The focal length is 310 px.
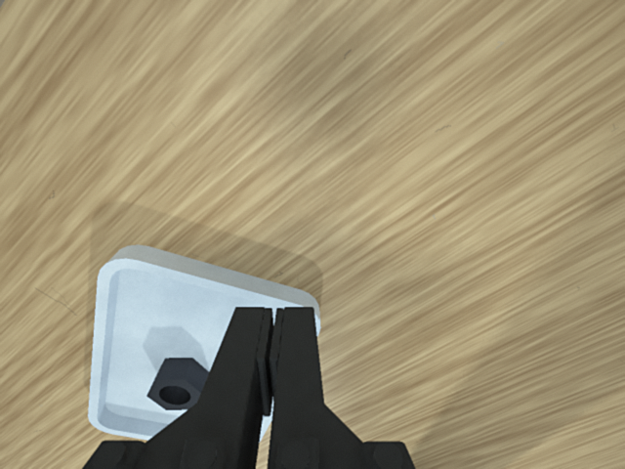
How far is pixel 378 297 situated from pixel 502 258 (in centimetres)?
7.6

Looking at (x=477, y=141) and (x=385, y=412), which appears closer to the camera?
(x=477, y=141)

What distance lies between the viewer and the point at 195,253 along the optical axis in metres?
0.174

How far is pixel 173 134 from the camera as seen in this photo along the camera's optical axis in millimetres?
143

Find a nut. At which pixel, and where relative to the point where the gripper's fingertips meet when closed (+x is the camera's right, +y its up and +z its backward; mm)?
[181, 376], offset (-73, -61, -108)

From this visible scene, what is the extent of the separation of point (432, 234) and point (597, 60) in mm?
101

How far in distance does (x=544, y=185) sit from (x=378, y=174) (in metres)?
0.087

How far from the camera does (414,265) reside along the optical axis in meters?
0.182

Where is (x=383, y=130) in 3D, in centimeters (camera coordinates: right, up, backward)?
(3.3, 4.9, -14.4)

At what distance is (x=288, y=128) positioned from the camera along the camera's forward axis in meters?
0.143

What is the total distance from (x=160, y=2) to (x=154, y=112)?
42mm

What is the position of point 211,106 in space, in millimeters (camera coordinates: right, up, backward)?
(-45, 57, -138)

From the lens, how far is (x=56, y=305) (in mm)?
190

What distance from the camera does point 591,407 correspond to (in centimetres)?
25.8

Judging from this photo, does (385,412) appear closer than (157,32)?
No

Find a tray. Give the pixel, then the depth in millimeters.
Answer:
[164, 329], 198 millimeters

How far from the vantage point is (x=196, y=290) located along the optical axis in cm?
18.3

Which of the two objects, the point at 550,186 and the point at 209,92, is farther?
the point at 550,186

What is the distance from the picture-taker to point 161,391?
0.206 meters
